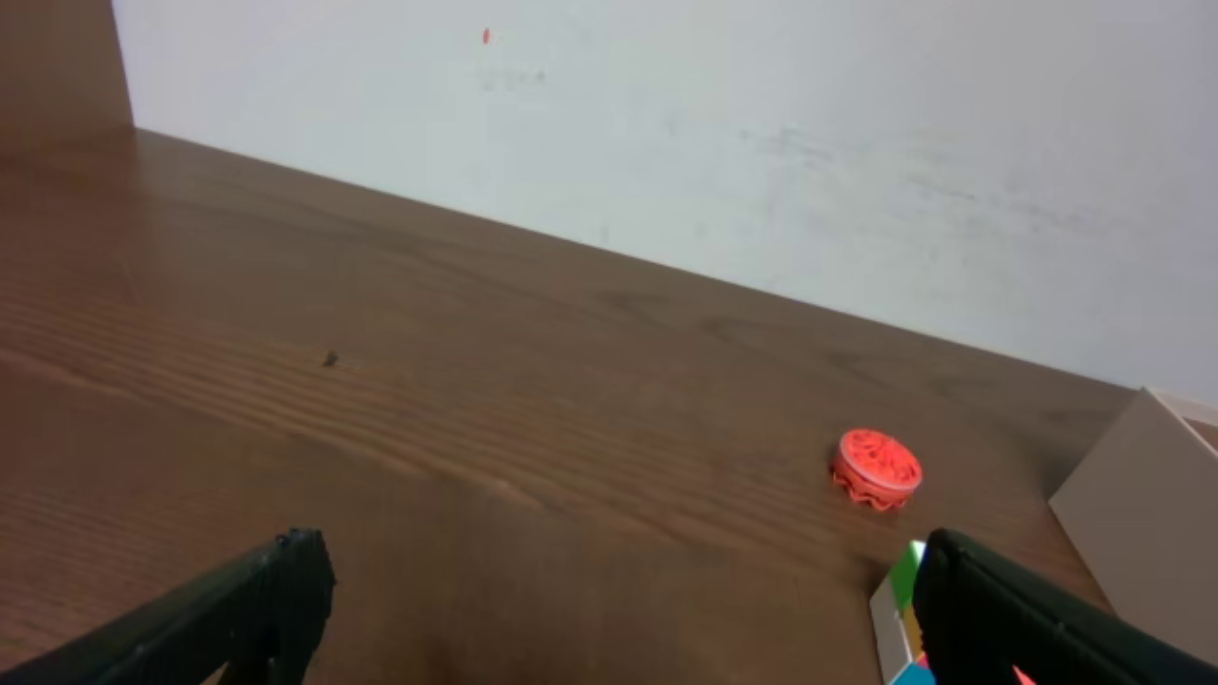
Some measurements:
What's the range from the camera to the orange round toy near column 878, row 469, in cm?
From the lens, the orange round toy near column 878, row 469 is about 37.7 cm away.
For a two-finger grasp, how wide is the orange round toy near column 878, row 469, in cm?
The span of the orange round toy near column 878, row 469 from edge to edge is 5.0 cm.
